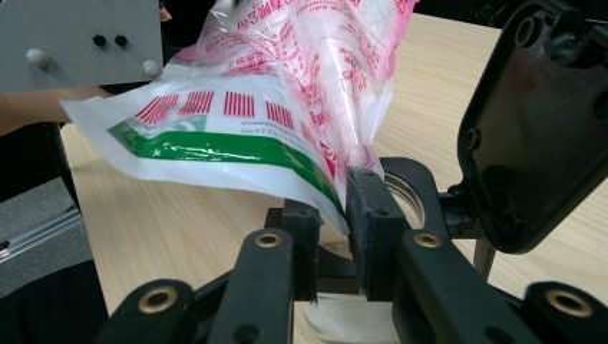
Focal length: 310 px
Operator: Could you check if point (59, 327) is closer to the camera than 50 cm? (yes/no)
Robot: yes
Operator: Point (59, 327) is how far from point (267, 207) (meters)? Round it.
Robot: 0.23 m
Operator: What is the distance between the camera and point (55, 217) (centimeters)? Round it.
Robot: 123 cm
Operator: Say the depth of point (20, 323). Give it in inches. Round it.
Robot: 12 in
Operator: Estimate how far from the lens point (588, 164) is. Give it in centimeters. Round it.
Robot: 8 cm
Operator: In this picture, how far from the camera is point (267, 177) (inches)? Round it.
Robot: 4 in
